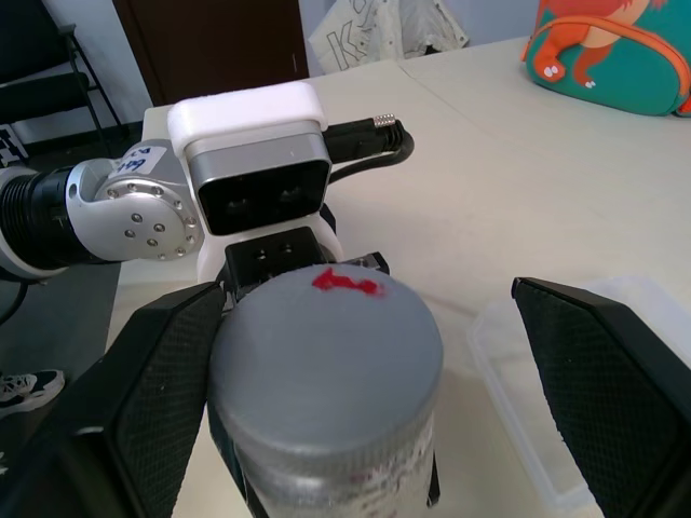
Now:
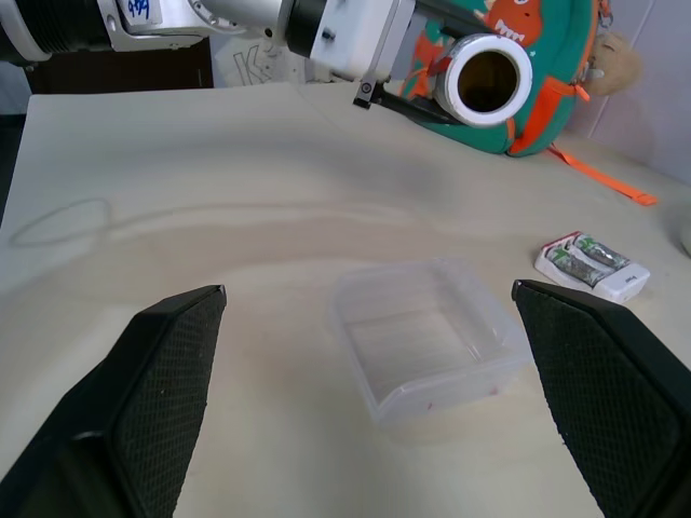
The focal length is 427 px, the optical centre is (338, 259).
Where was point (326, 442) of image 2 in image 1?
out of view
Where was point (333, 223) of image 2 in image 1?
[462, 228]
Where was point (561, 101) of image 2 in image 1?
out of view
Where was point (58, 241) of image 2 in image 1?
[176, 268]
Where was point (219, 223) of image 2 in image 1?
hidden
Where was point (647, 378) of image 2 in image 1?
on the gripper
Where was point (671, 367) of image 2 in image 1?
on the gripper
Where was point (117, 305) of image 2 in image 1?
hidden
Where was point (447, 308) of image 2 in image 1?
hidden
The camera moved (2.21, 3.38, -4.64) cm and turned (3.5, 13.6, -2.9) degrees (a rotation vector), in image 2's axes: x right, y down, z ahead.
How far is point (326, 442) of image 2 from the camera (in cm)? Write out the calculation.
In image 1: out of view, so can't triangulate
Depth ≈ 23.5 cm
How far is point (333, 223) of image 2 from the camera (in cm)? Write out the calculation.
In image 1: (462, 228)
Lens distortion: small
Corrected for the turn = (462, 228) rotated by (-3.5, -13.6, 2.9) degrees = (358, 258)
Shift in y = 258 − 223 = 35 px
Pixels from centre = 258 − 259 = -1 px
Depth = (focal length × move down − pixels from centre × move ahead) ÷ shift = (427 × 3.38 − (-1) × (-4.64)) ÷ 35 = (1443.26 − 4.64) ÷ 35 = 1438.62 ÷ 35 = 41.1 cm
